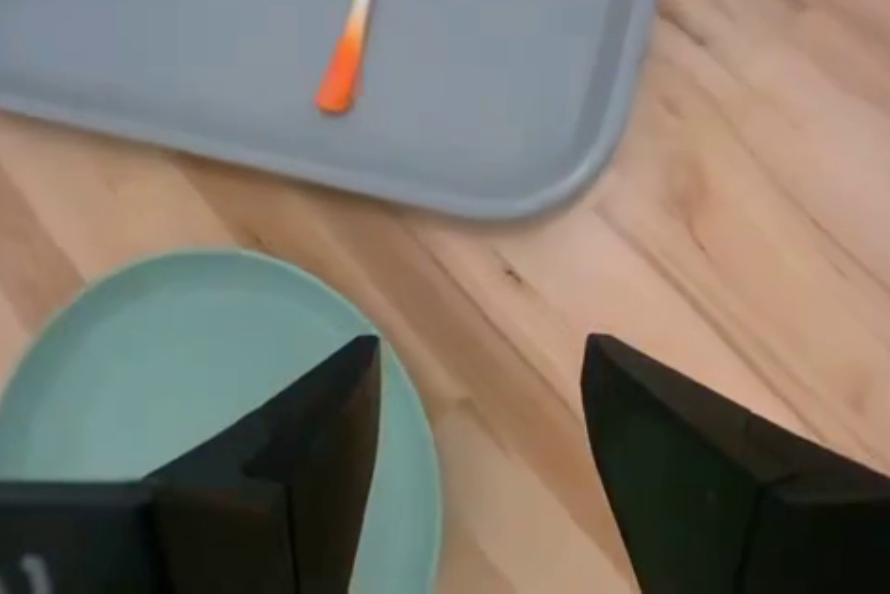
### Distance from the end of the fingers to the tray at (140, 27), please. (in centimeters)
37.2 cm

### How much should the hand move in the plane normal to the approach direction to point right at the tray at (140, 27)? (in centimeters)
left: 19.1 cm, up: 5.7 cm

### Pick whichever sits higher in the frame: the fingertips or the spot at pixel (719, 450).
the fingertips

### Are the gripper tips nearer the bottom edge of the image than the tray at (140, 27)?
yes

